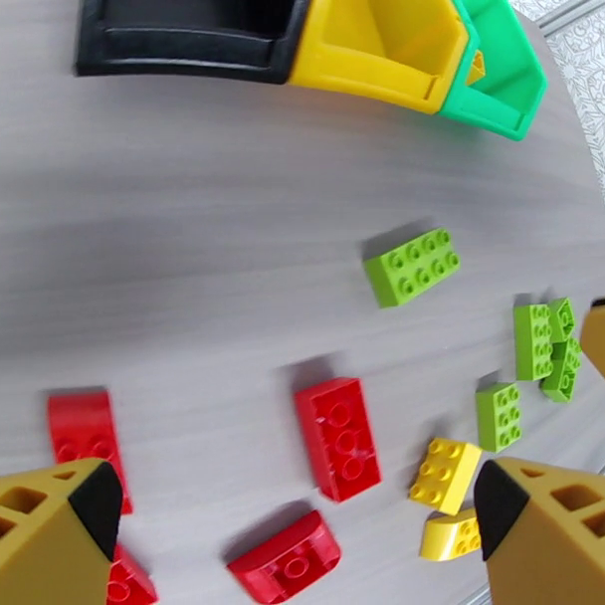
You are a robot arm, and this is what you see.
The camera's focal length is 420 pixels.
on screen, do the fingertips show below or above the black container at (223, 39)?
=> below
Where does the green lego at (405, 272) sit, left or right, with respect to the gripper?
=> right
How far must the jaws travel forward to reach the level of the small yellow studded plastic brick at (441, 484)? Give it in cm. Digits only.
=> 9.4
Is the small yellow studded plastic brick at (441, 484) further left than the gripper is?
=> no
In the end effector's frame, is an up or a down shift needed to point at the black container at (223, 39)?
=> up
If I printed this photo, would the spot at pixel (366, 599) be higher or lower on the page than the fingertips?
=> lower
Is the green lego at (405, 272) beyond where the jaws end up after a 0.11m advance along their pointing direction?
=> yes
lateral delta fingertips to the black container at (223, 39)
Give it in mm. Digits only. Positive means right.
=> -33
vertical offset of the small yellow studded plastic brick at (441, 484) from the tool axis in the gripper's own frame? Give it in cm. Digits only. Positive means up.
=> -13.1
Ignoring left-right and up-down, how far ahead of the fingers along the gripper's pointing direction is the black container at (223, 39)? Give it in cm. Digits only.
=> 16.8
